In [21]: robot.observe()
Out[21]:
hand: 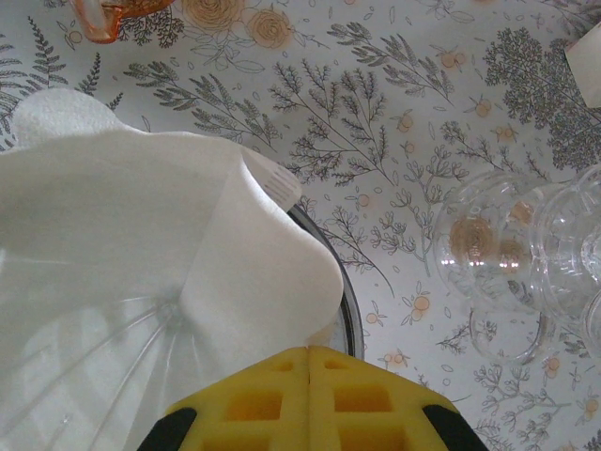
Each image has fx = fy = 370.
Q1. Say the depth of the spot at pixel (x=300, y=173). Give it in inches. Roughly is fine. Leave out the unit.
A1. 10

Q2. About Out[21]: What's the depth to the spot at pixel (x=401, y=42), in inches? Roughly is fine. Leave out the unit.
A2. 11

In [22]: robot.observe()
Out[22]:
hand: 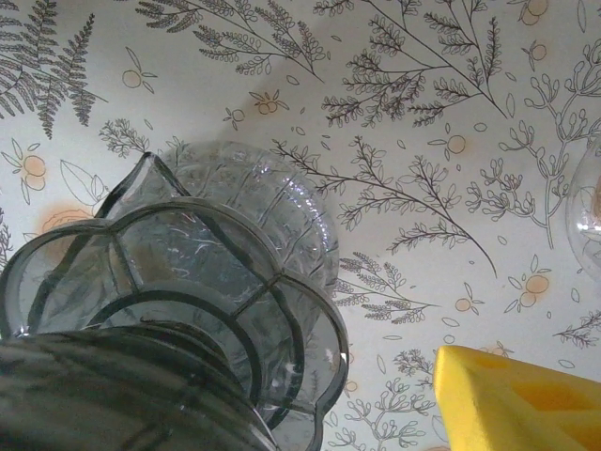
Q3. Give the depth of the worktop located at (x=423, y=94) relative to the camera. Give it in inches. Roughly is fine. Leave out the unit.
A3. 7

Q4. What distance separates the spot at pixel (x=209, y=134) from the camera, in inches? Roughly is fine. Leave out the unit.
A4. 7

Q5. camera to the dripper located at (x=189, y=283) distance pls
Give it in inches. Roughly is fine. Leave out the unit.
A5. 4

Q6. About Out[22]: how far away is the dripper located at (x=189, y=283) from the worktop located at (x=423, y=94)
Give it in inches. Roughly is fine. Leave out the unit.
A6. 6

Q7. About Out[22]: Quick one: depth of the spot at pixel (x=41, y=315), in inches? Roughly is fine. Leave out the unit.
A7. 4

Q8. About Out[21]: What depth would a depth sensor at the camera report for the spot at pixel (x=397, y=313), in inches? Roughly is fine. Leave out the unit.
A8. 11

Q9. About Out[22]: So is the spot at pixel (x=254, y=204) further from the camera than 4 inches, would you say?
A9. Yes

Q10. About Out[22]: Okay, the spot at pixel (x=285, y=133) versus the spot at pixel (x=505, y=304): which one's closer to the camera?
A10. spot at pixel (x=285, y=133)

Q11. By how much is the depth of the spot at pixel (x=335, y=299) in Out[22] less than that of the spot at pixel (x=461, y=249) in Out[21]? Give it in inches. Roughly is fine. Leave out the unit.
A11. 3

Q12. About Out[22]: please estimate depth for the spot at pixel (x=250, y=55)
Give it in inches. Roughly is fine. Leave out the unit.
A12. 7

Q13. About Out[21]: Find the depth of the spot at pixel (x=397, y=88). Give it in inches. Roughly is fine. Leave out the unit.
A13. 11

